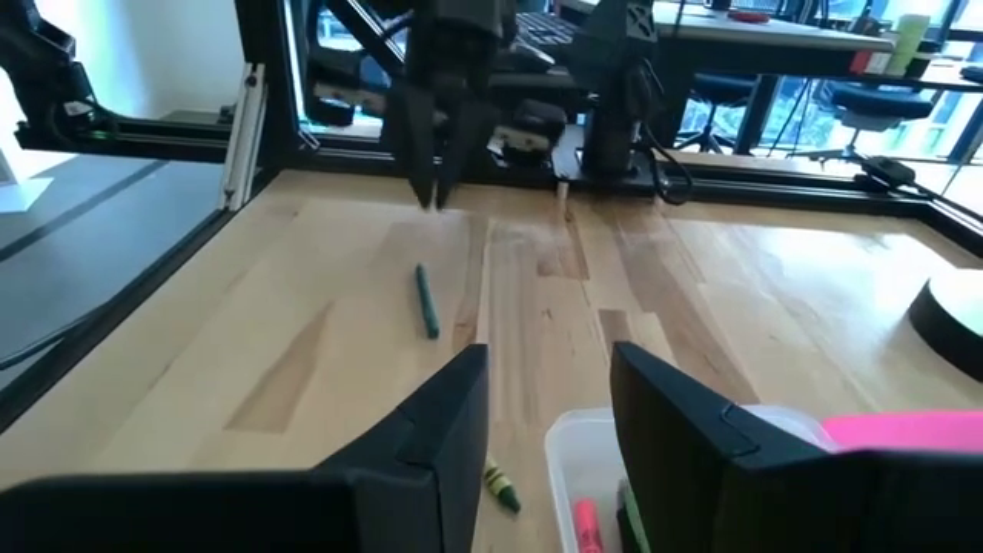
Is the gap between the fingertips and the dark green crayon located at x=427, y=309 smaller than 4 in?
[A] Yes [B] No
[B]

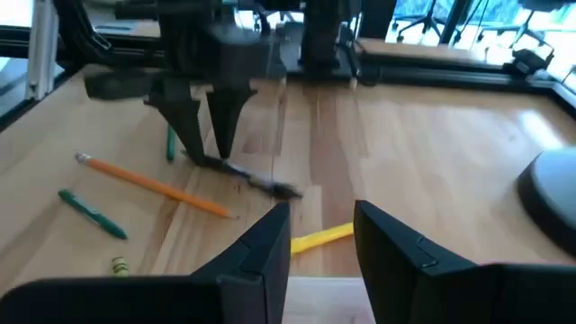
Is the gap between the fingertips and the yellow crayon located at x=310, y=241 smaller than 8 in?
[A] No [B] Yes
[B]

